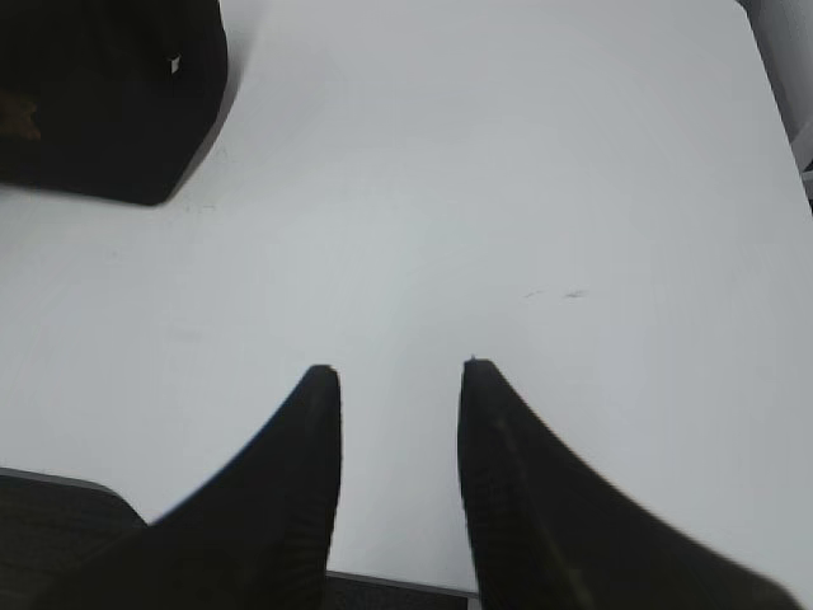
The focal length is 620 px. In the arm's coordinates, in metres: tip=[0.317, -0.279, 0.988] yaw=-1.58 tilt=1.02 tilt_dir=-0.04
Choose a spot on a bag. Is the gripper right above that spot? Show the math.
Bag: at (108, 95)
Going straight down, the gripper lands at: (376, 588)
Error right in the image ≈ -0.161 m
Error up in the image ≈ 0.255 m
Image right, in the arm's axes = (cos(yaw), sin(yaw)) = (cos(-1.58), sin(-1.58)) = (-0.009, -1.000)
Image up, in the arm's axes = (-sin(yaw), cos(yaw)) = (1.000, -0.009)
Move = error right × image right + error up × image up = -0.161 × (-0.009, -1.000) + 0.255 × (1.000, -0.009) = (0.256, 0.159) m
Target = tip + move = (0.317, -0.279) + (0.256, 0.159) = (0.573, -0.120) m
Length of the move = √(0.256² + 0.159²) = 0.301 m
Lined up (within 0.02 m)? 0.301 ≥ 0.02, so no
